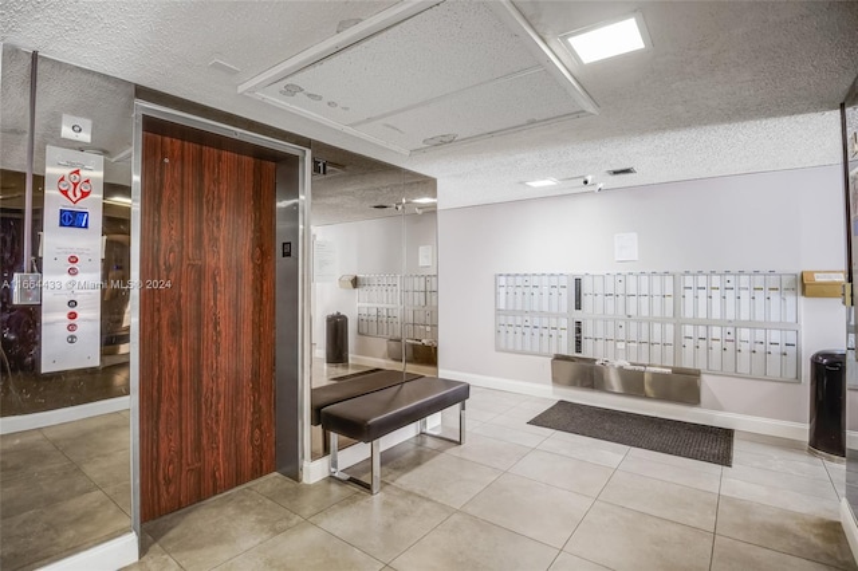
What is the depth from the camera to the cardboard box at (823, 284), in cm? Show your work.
Edge pixels: (801, 283), (845, 283)
Real size across the view ≈ 38.0 cm
Size in pixels = 845 - 801 = 44 px
Focal length ≈ 430 px
Distance from the camera = focal length · real size / size in pixels = 430 · 38.0 / 44 = 371.4 cm
